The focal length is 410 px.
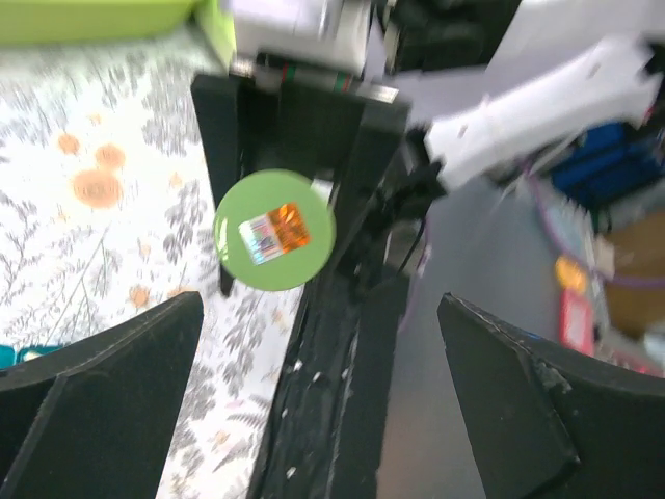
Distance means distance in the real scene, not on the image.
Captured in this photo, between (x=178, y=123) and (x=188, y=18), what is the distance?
189 millimetres

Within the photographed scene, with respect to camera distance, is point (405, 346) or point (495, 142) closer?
point (495, 142)

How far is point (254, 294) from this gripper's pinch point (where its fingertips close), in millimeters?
291

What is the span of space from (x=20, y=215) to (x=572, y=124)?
510 millimetres

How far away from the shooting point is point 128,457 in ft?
0.312

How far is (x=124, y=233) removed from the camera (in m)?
0.391

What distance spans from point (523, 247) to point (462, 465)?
0.405 meters

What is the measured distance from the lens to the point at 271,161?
24.0 centimetres

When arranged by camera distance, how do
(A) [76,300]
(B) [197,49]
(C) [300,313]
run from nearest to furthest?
1. (A) [76,300]
2. (C) [300,313]
3. (B) [197,49]

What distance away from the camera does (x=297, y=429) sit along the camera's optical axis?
396 millimetres

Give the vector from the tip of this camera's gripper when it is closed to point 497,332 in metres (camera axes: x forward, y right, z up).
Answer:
(-0.047, 0.045, -0.002)

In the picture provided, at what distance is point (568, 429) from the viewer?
0.234 feet

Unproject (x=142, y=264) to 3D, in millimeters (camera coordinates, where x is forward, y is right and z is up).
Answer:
(387, -173, -11)

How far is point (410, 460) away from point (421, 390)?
7.9 cm

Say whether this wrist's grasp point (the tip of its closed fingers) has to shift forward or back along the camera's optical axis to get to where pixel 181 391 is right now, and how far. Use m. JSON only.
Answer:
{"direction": "back", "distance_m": 0.019}

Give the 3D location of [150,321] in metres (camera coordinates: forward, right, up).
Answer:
(0.110, -0.047, -0.019)

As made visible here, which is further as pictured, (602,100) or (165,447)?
(602,100)

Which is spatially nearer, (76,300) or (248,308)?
(76,300)

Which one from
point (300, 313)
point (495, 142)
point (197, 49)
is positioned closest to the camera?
point (495, 142)

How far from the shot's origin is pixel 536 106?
1.249 feet

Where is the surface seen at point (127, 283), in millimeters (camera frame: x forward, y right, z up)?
(374, -182, -28)

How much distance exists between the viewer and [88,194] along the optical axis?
39.0 cm

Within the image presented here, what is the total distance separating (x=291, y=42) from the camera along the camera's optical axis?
17.8 cm

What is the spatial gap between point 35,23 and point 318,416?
474mm

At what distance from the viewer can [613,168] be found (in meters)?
2.092

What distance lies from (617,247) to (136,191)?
233.1cm

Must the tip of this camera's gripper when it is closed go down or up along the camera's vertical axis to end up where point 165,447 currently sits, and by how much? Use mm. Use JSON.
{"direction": "down", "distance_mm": 38}
